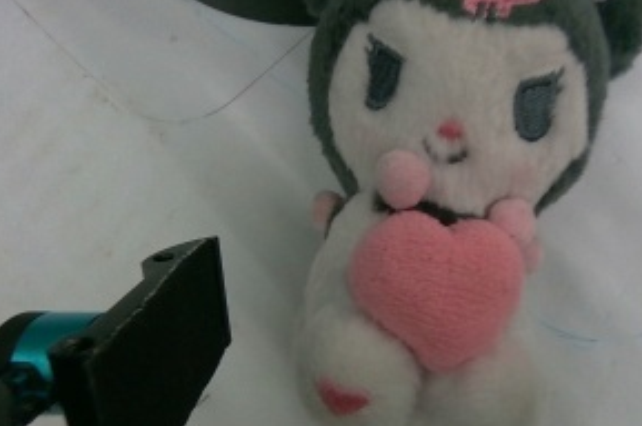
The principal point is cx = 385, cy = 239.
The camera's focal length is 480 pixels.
Operator: Give the position of the pink heart in the camera frame (x right, y down, z forward), in centimetres.
Robot: [0.8, 0.6, 7.7]
Operator: Could you estimate the x, y, z coordinates of the plush toy relative to the camera? I'd like them in centimetres, and the axes are x right, y down, z forward.
Robot: [1.4, -3.0, 8.1]
